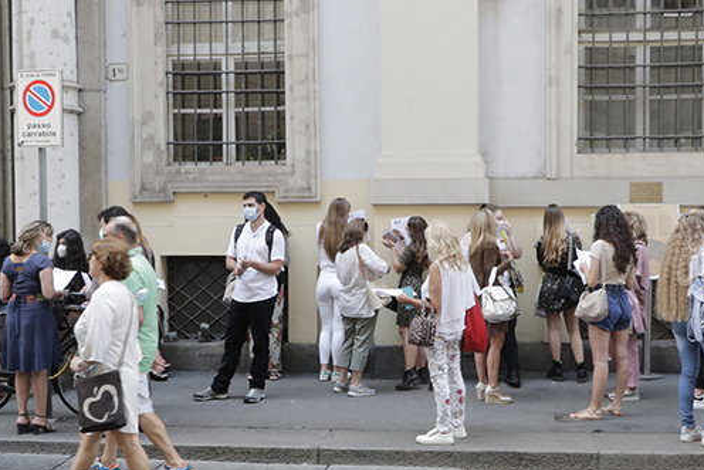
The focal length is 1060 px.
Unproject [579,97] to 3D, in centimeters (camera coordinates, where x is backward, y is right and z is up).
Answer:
(-1141, 246, 148)

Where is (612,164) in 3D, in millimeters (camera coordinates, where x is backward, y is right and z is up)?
(-11270, 2779, 754)

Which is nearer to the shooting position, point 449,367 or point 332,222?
point 449,367

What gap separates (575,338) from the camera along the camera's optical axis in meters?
10.4

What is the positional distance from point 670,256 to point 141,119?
247 inches

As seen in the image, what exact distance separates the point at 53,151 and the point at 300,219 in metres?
2.68

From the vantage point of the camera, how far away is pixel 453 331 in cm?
790

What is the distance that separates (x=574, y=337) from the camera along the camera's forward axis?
34.0 feet

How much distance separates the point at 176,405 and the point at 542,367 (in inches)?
155

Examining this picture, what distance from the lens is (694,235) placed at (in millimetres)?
7991

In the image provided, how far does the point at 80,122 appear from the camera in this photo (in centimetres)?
1176

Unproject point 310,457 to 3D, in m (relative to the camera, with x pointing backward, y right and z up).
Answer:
(-7.60, -0.30, -1.60)

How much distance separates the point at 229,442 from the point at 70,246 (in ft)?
7.58

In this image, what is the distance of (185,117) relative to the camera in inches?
474

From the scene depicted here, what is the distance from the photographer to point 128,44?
11.9 metres

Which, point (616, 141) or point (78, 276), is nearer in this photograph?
point (78, 276)

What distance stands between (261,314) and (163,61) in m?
3.71

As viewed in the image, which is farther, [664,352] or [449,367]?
[664,352]

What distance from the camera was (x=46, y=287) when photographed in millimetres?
8406

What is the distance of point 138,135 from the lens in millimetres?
11856

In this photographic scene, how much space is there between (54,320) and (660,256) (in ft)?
20.0
